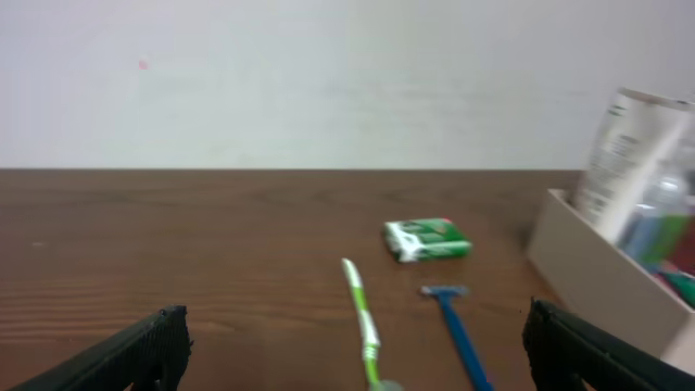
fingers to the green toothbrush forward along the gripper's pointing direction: 15.5 centimeters.
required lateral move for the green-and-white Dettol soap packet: Right.
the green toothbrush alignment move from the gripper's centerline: 1.6 centimeters to the right and 16.9 centimeters down.
